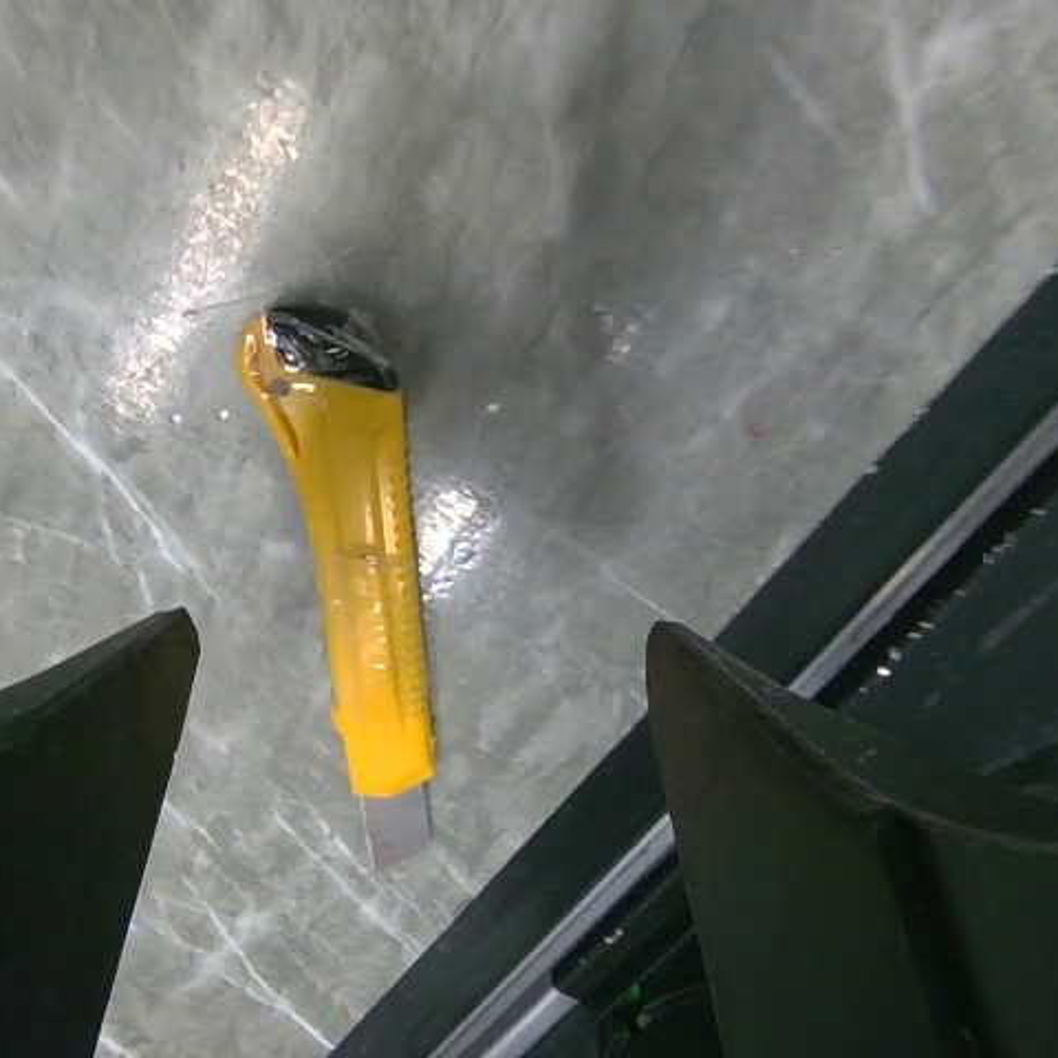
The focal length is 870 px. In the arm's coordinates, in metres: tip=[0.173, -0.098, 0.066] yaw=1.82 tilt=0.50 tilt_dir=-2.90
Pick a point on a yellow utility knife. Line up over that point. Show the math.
Yellow utility knife: at (325, 391)
Where the gripper would land: (427, 518)
Error right in the picture ≈ -0.020 m
Error up in the picture ≈ 0.034 m
Picture right, in the arm's axes = (cos(yaw), sin(yaw)) = (cos(1.82), sin(1.82)) = (-0.247, 0.969)
Picture up, in the arm's axes = (-sin(yaw), cos(yaw)) = (-0.969, -0.247)
Move = error right * picture right + error up * picture up = -0.020 * (-0.247, 0.969) + 0.034 * (-0.969, -0.247) = (-0.028, -0.028) m
Target = tip + move = (0.173, -0.098) + (-0.028, -0.028) = (0.145, -0.126) m
Length of the move = sqrt((-0.028)^2 + (-0.028)^2) = 0.040 m
Lined up already (within 0.02 m)? 0.040 >= 0.02, so no
